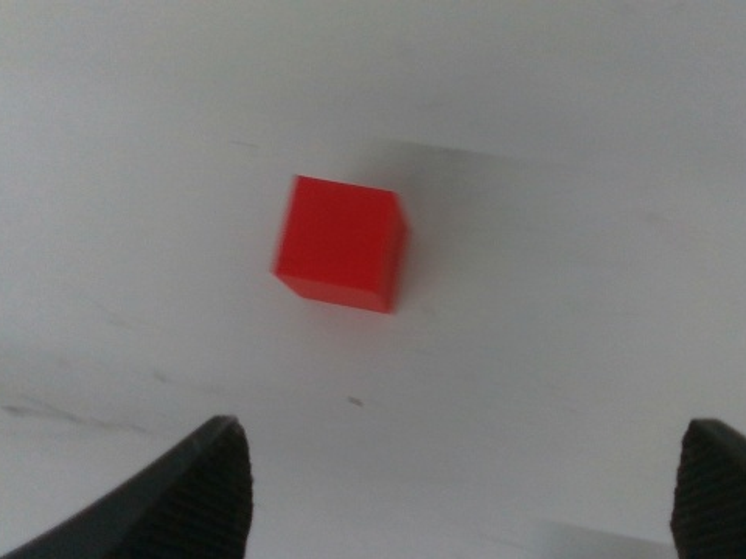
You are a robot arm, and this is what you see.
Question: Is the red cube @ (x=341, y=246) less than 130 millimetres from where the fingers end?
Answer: nope

